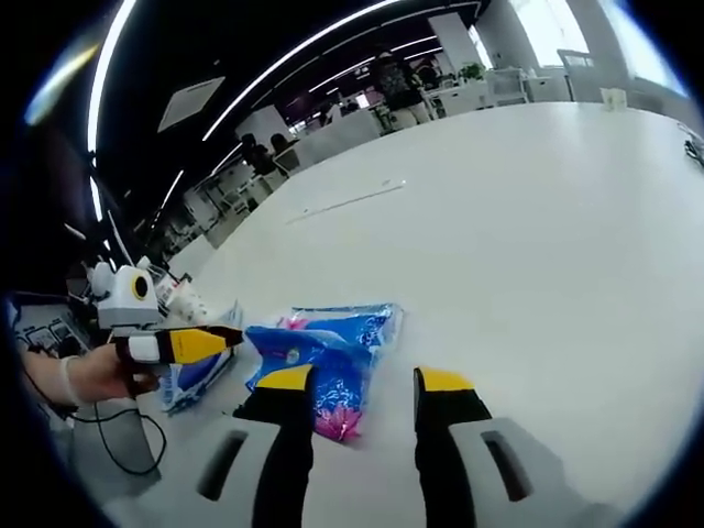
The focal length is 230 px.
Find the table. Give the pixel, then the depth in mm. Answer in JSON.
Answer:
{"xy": [528, 221], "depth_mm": 181}

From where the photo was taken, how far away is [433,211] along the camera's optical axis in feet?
0.879

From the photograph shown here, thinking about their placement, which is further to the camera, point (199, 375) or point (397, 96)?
point (397, 96)

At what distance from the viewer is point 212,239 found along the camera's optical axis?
4.066m

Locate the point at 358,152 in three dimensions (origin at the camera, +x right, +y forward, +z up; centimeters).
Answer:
(-1.7, 79.0, 43.1)

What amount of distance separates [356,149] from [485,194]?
2.451ft

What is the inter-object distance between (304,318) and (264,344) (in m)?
0.055

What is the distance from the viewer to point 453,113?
7.118ft

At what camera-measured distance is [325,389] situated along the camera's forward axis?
14.0 centimetres

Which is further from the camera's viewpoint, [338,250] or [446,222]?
[338,250]

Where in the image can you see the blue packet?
[314, 361]

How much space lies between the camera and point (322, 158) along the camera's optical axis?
1.059 m

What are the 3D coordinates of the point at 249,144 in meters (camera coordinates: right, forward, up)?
(-1.666, 2.762, 1.812)

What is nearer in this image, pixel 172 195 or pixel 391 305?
pixel 391 305

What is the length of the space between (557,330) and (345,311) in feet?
0.573

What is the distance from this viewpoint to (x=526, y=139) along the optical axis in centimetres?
31.0

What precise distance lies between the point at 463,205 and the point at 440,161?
0.184 meters

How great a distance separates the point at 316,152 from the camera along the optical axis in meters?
1.057

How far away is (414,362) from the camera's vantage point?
0.145 metres
